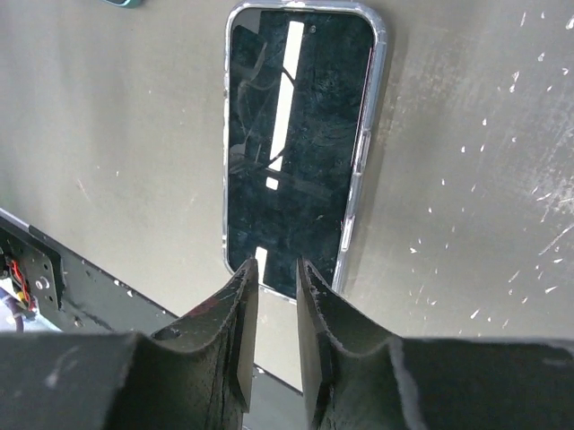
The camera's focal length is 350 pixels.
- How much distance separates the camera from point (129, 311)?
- Point (129, 311) sits about 30.8 cm away.
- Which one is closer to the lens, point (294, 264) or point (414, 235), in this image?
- Point (414, 235) is closer.
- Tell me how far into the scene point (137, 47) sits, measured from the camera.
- Looks like 20.6 cm.
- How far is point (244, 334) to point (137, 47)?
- That's roughly 19.2 cm.
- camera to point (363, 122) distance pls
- Estimated at 15.0 cm.
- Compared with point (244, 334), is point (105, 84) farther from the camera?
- Yes.
